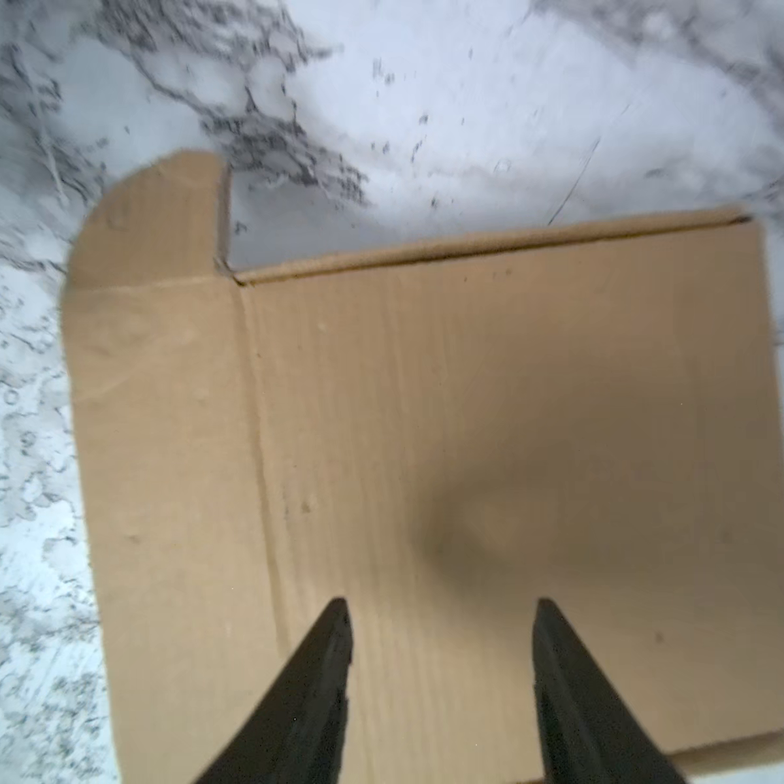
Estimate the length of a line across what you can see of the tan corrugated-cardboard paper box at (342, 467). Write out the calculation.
Physical size ≈ 20.2 cm
Opposite edges: (82, 494), (780, 422)
Size in the image = √((780 - 82)² + (494 - 422)²) = 702 px
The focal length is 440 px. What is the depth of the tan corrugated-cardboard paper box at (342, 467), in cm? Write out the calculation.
Depth = focal length × physical size / size in the image = 440 × 20.2 / 702 = 12.7 cm
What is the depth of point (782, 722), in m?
0.133
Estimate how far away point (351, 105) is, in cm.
18.1
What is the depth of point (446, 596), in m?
0.127
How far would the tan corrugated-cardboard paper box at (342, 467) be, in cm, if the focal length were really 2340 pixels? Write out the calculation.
Depth = focal length × physical size / size in the image = 2340 × 20.2 / 702 = 67.3 cm
